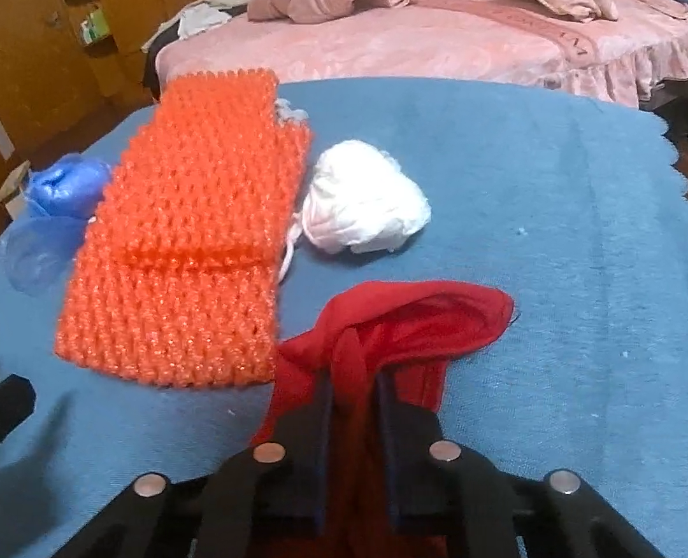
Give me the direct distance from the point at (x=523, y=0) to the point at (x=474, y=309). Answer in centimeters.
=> My estimate is 97.7 centimeters.
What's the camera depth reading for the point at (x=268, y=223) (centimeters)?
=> Roughly 14.7 centimeters.
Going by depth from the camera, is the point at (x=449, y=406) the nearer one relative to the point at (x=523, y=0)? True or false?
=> True
